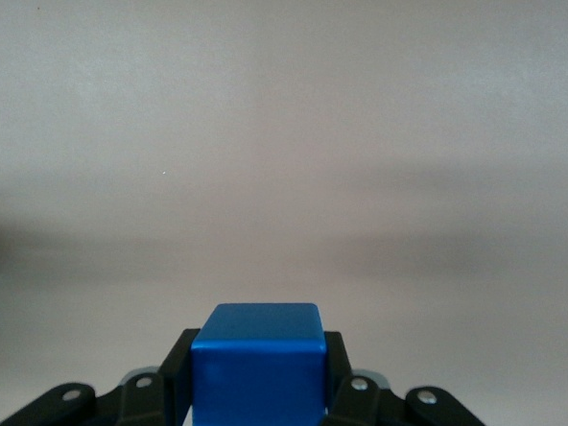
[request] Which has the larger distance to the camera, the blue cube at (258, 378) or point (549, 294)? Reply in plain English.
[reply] That would be point (549, 294).
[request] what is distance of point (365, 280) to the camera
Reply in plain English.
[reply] I'd estimate 18.7 inches.
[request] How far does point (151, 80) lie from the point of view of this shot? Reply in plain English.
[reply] Its depth is about 16.3 inches.
